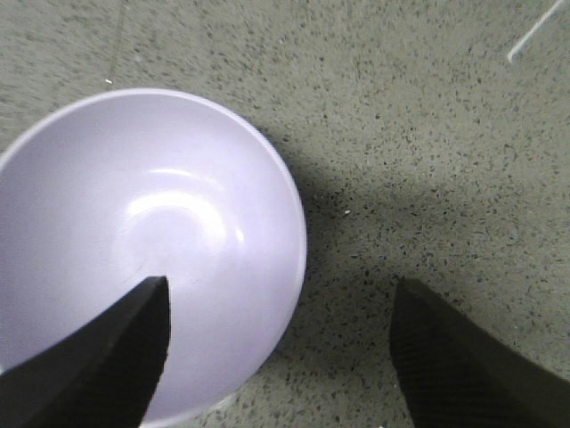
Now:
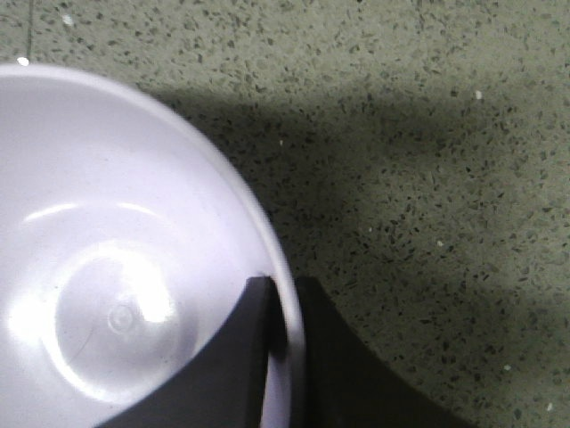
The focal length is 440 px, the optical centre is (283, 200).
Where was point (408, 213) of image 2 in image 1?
[347, 188]
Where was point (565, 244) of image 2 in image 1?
[446, 213]
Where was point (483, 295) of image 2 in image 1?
[394, 242]
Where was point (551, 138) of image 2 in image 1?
[439, 147]
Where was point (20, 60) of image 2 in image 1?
[107, 81]
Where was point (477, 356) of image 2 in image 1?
[389, 281]
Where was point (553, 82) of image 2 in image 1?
[440, 114]
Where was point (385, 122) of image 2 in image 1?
[335, 132]
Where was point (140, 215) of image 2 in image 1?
[177, 175]
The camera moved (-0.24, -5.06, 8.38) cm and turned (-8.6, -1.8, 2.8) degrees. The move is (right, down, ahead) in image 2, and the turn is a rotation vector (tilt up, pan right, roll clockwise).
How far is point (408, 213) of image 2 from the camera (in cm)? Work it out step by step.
Same point in image 1: (347, 188)
Lens distortion: small
Corrected for the turn = (347, 188) rotated by (8.6, 1.8, -2.8) degrees = (360, 117)
Shift in y = 117 - 213 = -96 px
Pixels from centre = 117 - 200 = -83 px
Depth = (focal length * move down - pixels from centre * move ahead) / shift = (440 * (-5.06) - (-83) * 8.38) / (-96) = (-2226.4 - (-695.54)) / (-96) = -1530.86 / (-96) = 15.9 cm
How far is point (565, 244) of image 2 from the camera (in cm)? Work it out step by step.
Same point in image 1: (446, 213)
Lens distortion: small
Corrected for the turn = (446, 213) rotated by (8.6, 1.8, -2.8) degrees = (462, 138)
Shift in y = 138 - 244 = -106 px
Pixels from centre = 138 - 200 = -62 px
Depth = (focal length * move down - pixels from centre * move ahead) / shift = (440 * (-5.06) - (-62) * 8.38) / (-106) = (-2226.4 - (-519.56)) / (-106) = -1706.84 / (-106) = 16.1 cm
